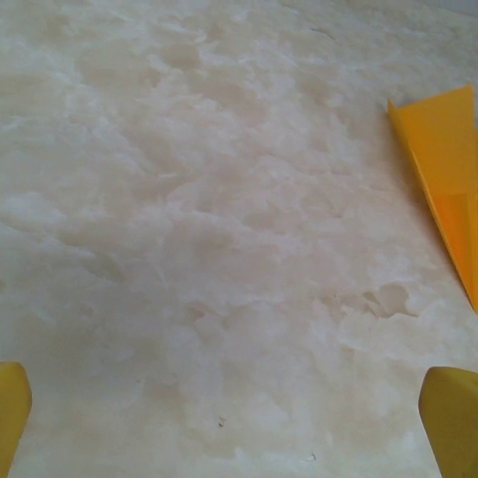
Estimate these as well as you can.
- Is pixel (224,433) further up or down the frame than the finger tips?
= down
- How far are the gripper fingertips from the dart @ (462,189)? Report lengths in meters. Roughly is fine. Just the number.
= 0.31
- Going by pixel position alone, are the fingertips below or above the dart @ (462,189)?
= below
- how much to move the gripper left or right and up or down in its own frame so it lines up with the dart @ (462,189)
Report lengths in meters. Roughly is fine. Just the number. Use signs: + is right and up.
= [0.20, -0.03]
